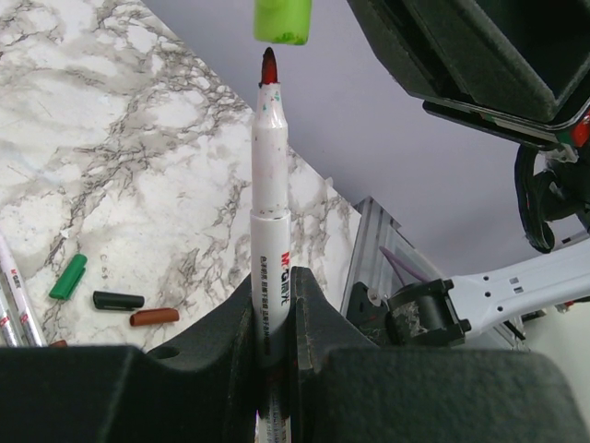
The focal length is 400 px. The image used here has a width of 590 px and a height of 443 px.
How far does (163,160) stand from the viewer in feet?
1.51

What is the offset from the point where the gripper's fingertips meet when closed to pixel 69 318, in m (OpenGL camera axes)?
(-0.171, -0.056, -0.164)

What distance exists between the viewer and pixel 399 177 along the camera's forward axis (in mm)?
708

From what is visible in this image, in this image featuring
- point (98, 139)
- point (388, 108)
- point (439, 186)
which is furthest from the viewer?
point (439, 186)

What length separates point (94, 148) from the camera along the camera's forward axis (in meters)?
0.41

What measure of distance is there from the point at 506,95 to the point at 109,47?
52.0 cm

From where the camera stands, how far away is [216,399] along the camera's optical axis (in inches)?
2.31

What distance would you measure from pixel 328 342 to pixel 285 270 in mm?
26

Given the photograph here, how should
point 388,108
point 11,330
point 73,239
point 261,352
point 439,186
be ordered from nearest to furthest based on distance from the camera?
point 261,352 < point 11,330 < point 73,239 < point 388,108 < point 439,186

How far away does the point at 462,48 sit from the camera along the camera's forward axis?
0.09 m

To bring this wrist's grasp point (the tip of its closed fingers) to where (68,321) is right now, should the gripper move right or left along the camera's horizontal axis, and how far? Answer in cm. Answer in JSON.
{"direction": "left", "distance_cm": 17.1}

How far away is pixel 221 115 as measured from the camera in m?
0.58

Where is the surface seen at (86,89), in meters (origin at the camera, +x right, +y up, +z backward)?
(-0.229, 0.145, -0.438)

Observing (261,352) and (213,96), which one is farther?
(213,96)

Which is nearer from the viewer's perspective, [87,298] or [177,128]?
[87,298]

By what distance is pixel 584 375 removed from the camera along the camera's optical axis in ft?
6.45

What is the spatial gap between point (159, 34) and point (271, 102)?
1.892 ft

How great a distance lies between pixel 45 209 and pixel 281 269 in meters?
0.32

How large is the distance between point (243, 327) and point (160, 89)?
49.8cm

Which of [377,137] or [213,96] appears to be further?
[377,137]

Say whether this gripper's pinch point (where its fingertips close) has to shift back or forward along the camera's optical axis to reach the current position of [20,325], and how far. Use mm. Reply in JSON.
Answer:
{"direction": "forward", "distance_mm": 138}

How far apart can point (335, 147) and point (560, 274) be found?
40.5 cm

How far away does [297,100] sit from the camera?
667 mm

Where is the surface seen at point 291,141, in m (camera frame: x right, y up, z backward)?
(-0.006, 0.142, -0.715)

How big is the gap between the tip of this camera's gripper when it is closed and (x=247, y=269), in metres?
0.32

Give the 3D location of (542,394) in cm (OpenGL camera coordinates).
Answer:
(2.0, -1.4, -3.2)

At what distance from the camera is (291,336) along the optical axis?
103mm
